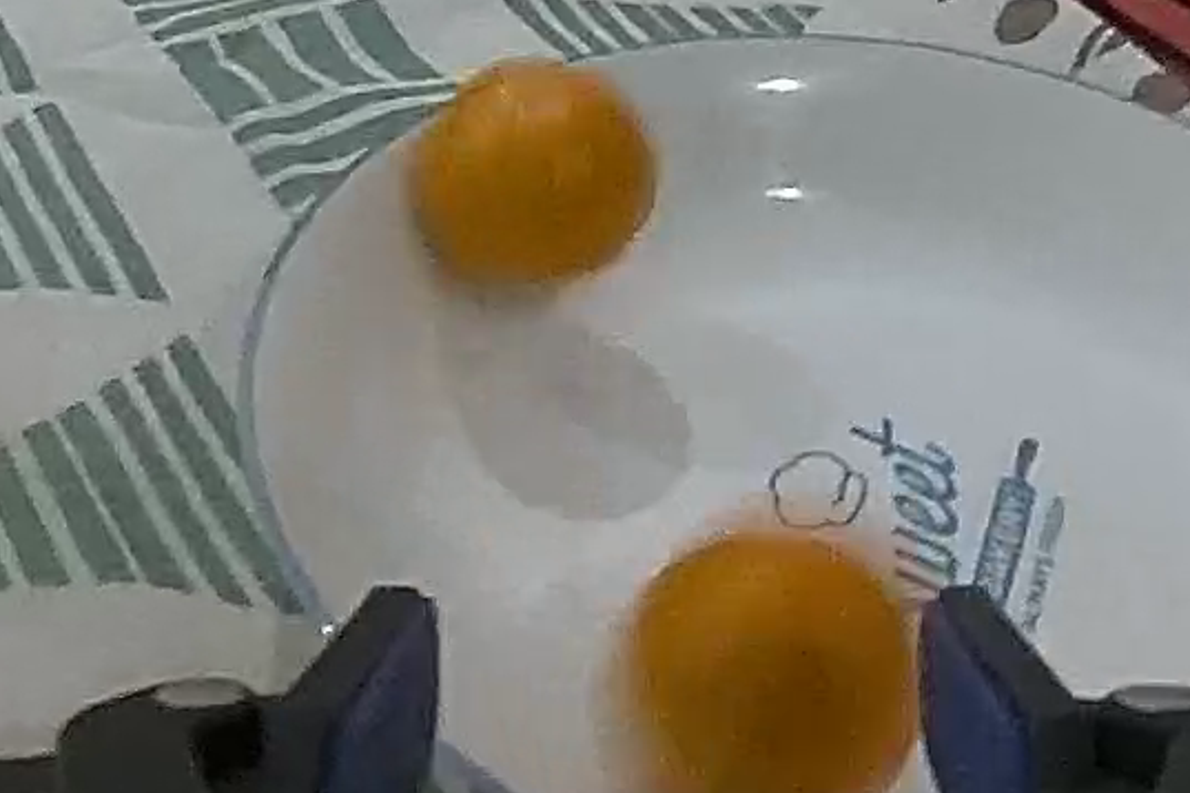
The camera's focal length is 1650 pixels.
In reality, the large orange at 539,160 is 4.1 cm wide.
Relative to the camera, the white plate at 1042,340 sits at a depth of 30.4 cm.
